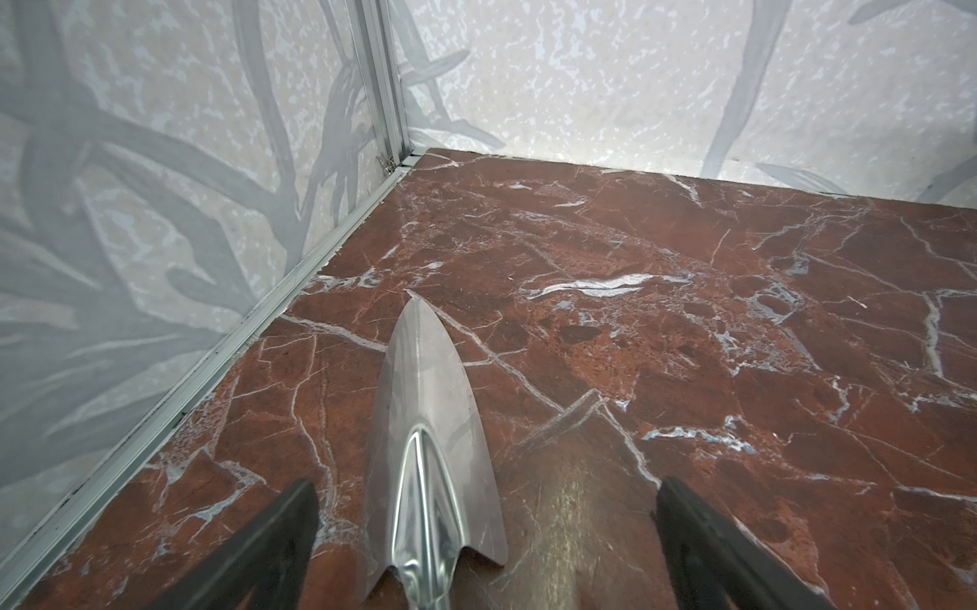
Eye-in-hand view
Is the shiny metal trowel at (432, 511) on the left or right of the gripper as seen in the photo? left
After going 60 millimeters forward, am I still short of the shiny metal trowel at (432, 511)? no
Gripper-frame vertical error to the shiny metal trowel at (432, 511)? down: 45 millimeters
